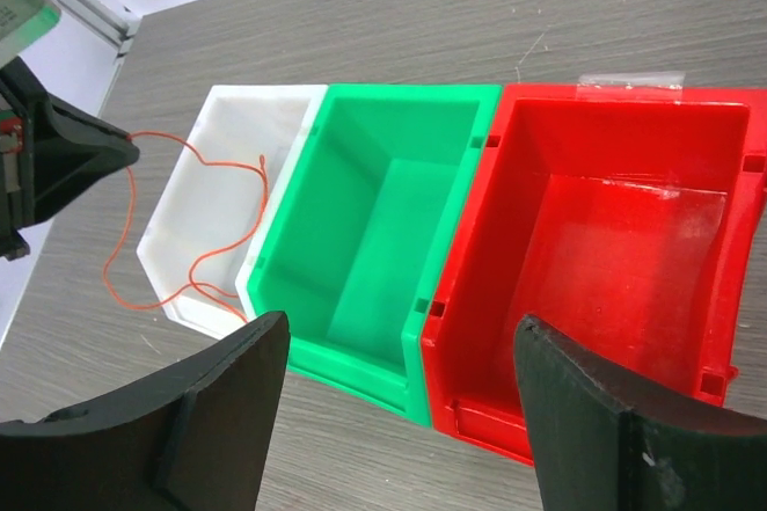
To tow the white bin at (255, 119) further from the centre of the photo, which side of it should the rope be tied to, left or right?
Left
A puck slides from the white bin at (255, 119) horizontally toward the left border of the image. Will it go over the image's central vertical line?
No
